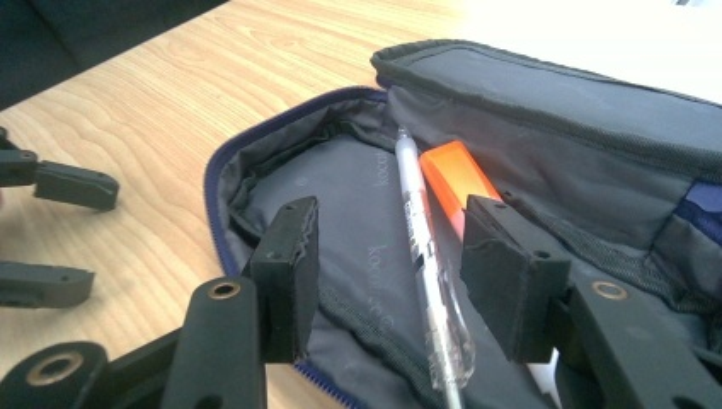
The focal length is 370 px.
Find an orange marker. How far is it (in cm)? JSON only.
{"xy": [457, 179], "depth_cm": 17.2}
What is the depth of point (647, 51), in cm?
26.1
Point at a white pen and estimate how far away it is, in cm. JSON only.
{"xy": [450, 345], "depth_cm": 12.9}
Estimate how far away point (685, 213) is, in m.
0.138
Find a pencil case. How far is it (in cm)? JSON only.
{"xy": [595, 145], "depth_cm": 15.7}
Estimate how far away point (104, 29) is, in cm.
93.6
